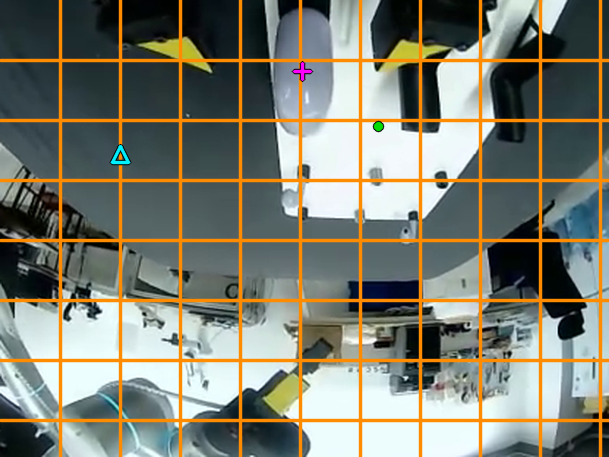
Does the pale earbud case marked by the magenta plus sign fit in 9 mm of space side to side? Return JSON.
{"value": false}
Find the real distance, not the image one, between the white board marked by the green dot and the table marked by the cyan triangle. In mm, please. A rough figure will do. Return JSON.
{"value_mm": 237}
